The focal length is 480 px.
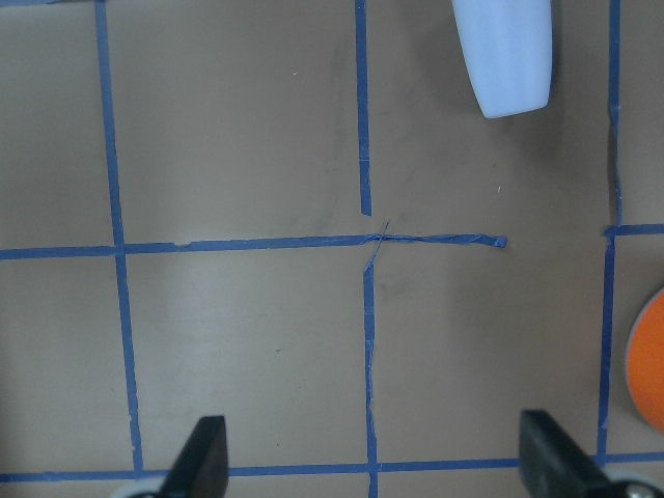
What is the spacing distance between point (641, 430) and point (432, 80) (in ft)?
1.349

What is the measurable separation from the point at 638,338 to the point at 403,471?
0.269 meters

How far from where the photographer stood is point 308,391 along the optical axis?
488 millimetres

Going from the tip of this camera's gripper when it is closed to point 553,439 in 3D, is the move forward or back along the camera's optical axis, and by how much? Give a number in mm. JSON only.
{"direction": "back", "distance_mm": 35}

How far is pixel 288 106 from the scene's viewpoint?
1.495 feet

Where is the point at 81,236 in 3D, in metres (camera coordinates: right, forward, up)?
(-0.247, 0.472, 0.014)

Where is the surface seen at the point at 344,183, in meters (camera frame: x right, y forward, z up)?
(0.011, 0.464, 0.065)

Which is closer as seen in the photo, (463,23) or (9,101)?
(463,23)

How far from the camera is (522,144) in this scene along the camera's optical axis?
1.505 ft

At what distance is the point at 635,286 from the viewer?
0.473 metres

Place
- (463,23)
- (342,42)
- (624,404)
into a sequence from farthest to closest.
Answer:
(624,404), (342,42), (463,23)

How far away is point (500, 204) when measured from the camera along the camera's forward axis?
46.5 cm

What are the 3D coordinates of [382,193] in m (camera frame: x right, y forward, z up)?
(0.047, 0.465, 0.055)

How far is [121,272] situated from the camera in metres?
0.475

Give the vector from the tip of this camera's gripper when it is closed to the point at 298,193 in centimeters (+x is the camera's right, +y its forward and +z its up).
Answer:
(-4.6, 30.5, 11.3)

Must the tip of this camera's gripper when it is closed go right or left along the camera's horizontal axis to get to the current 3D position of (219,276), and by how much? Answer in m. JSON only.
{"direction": "left", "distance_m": 0.124}

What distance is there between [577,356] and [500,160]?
211 millimetres

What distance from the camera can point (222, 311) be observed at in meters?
0.479

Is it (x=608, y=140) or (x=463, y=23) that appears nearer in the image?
(x=463, y=23)

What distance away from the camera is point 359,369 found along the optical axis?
1.591 ft

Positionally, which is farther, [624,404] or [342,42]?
[624,404]

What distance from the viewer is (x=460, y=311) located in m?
0.477

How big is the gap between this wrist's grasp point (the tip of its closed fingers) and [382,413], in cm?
34.9

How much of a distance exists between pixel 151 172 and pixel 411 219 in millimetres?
254

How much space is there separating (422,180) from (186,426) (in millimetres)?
345

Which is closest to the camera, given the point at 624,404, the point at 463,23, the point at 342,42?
the point at 463,23

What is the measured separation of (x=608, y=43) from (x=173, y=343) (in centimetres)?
50.8
